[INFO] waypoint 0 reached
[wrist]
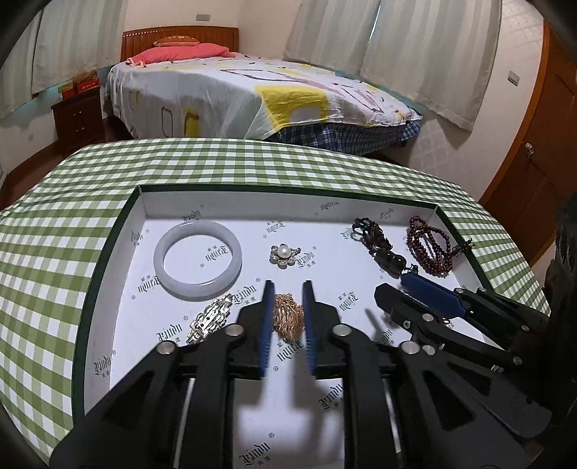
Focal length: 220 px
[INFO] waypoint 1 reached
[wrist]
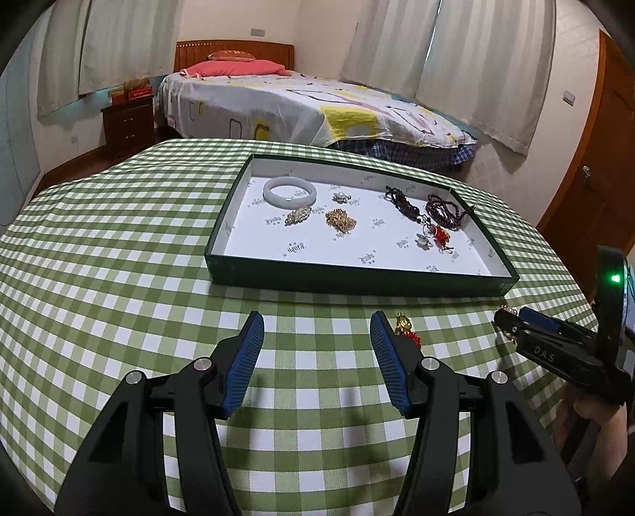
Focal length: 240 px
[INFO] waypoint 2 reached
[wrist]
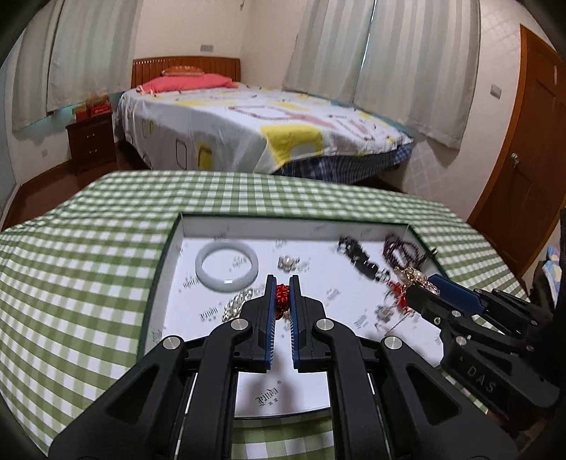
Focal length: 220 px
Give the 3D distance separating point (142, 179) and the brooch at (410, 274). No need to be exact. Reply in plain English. The vector from point (142, 179) to the brooch at (410, 274) has a length of 49 cm.
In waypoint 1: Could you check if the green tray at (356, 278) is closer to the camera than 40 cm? yes
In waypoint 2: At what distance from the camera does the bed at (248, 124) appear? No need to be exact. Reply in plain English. The camera is separated from the bed at (248, 124) by 48 cm.
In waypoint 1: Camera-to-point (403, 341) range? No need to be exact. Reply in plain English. The camera's distance to point (403, 341) comes out to 9 cm.
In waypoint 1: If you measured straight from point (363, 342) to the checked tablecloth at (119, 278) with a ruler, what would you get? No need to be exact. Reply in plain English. As the crow flies, point (363, 342) to the checked tablecloth at (119, 278) is 23 cm.
